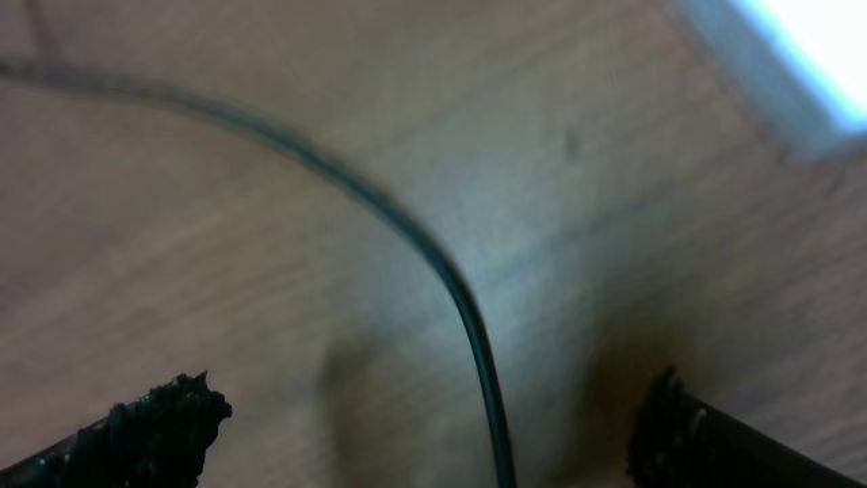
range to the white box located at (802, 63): 10.0 centimeters
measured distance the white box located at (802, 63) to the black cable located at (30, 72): 28.9 centimeters
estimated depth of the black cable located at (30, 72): 20.0 centimeters
